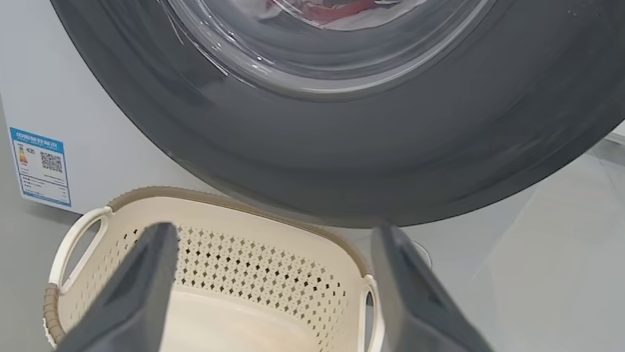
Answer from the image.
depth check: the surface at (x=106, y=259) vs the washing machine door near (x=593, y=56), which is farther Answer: The surface at (x=106, y=259)
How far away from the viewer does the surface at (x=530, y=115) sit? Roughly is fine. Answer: 0.31 m
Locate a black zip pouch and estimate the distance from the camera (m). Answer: Not in this picture
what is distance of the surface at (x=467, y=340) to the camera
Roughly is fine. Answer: 0.08 m
